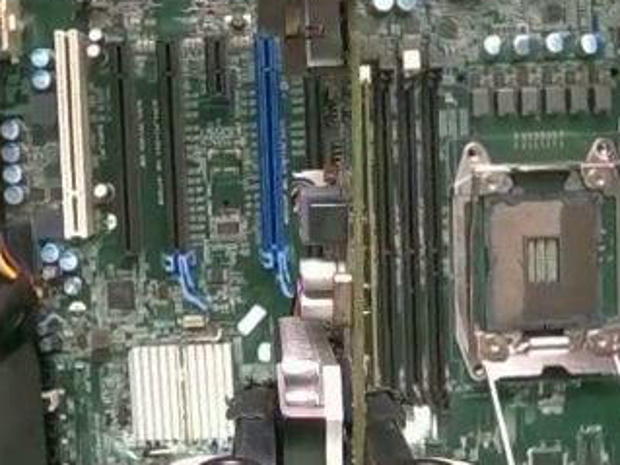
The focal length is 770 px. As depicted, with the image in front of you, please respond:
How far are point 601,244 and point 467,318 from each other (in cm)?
6.7

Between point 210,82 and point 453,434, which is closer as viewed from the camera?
point 210,82

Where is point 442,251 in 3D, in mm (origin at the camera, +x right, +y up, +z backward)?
(57, -8, -335)

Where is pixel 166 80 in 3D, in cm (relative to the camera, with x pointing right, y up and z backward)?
(-6.0, 6.4, -31.4)

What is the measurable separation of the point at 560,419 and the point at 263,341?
13.6cm

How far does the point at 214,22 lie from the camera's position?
32.0 centimetres

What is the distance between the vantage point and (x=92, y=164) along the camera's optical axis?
323mm

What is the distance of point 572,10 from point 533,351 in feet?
0.481

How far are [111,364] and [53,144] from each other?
98mm

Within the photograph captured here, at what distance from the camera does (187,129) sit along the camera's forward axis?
0.324 metres

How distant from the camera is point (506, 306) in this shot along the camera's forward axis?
1.108 feet

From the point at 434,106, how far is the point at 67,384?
198 mm

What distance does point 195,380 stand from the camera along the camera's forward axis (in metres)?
0.330

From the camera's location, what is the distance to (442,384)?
1.109 feet

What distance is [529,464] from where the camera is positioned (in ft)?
1.145

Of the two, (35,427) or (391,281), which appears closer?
(35,427)

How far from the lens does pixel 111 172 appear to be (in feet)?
1.062

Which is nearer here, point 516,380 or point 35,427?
point 35,427

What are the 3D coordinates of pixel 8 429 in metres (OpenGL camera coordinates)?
(-0.111, -0.072, -0.280)

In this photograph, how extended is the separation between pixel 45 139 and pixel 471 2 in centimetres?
19.1

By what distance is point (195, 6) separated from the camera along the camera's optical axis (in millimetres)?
318
